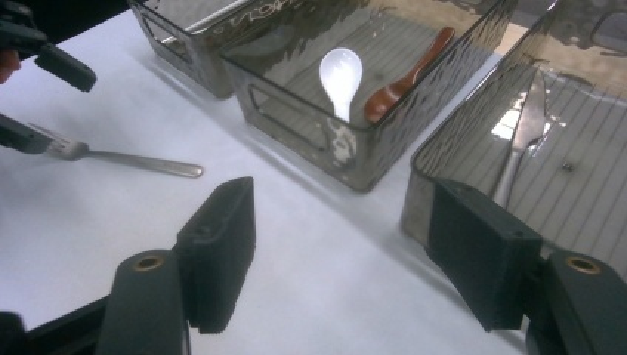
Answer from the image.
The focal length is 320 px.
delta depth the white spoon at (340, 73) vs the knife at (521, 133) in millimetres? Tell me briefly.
Close to 45 mm.

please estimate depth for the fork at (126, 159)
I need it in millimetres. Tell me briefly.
It's about 306 mm away.

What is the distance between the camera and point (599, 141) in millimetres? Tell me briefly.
It's about 266 mm away.

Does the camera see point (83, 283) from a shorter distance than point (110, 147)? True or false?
True

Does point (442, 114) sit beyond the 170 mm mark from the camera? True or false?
True

